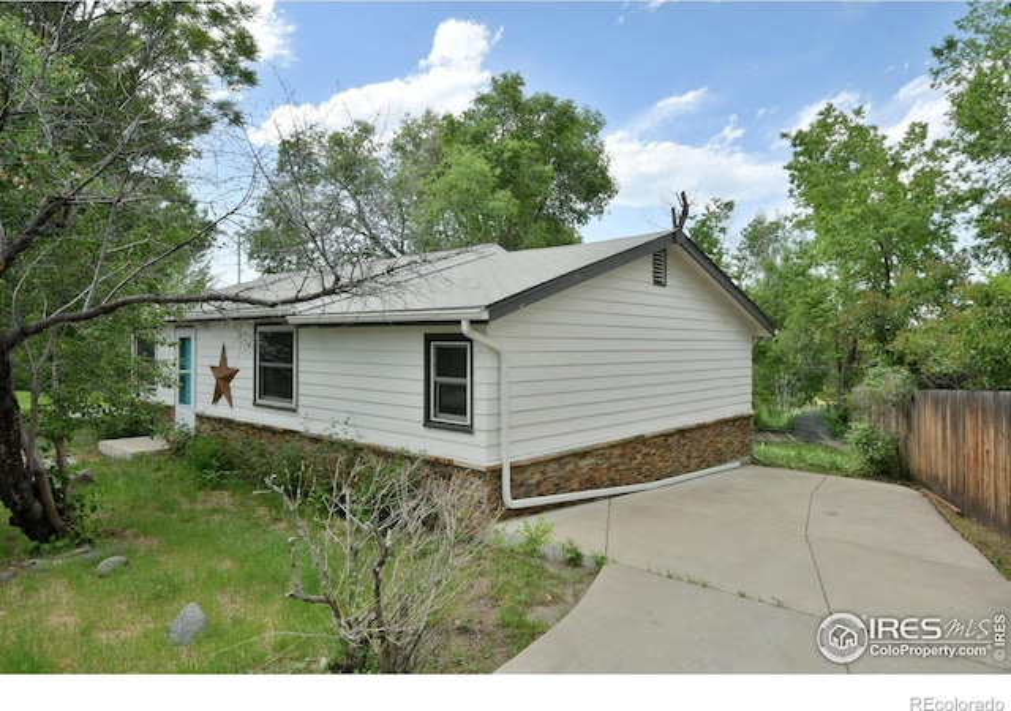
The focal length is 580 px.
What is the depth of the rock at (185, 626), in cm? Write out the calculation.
Endpoints: (202, 610), (170, 641)
Actual span ~ 29.4 cm
Span in pixels = sqrt((202 - 170)**2 + (641 - 610)**2) = 45 px
Depth = focal length * actual span / span in pixels = 580 * 29.4 / 45 = 378.9 cm
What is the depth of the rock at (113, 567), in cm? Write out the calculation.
Endpoints: (95, 573), (127, 558)
Actual span ~ 31.7 cm
Span in pixels = sqrt((127 - 95)**2 + (573 - 558)**2) = 35 px
Depth = focal length * actual span / span in pixels = 580 * 31.7 / 35 = 525.3 cm
